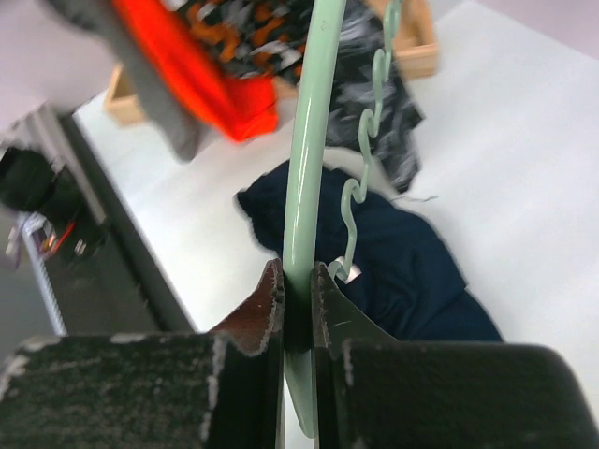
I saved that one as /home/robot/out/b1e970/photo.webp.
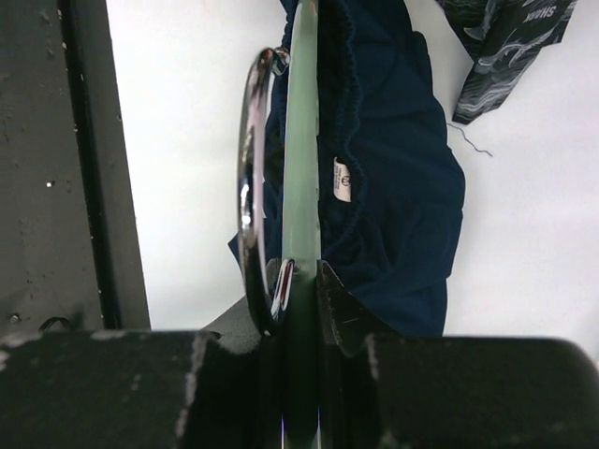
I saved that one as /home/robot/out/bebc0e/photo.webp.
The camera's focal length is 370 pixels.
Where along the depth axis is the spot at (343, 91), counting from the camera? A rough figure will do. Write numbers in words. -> Thirty centimetres.
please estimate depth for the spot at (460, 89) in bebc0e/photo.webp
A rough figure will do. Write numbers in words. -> Thirty-seven centimetres.
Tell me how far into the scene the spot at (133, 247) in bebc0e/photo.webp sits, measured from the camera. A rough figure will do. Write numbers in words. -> Thirty-five centimetres.
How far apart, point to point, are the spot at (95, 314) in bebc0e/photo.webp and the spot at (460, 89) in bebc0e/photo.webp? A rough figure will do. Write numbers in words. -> Forty-three centimetres.
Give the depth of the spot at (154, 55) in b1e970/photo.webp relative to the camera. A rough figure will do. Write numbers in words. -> Forty-five centimetres.
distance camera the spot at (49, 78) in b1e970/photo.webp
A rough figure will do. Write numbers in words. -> Seventy-three centimetres.
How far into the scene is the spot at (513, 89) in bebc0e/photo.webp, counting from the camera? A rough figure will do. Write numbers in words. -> Thirty-seven centimetres.
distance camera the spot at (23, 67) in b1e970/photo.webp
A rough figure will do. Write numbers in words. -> Seventy centimetres.
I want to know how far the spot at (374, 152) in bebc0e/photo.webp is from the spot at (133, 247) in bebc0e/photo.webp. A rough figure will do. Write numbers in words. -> Twenty-five centimetres.
